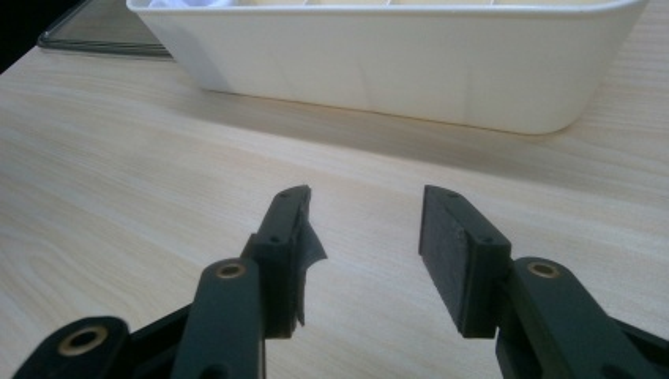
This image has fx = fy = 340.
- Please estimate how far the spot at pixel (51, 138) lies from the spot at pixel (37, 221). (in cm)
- My estimate is 9.8 cm.
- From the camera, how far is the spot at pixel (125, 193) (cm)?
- I'd estimate 25.1 cm.
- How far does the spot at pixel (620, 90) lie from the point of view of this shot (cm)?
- It's about 19.1 cm away.
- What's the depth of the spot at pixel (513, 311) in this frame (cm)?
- 6.7 cm.
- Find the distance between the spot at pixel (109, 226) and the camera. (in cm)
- 23.8 cm, roughly.
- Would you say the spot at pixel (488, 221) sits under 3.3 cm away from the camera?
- no
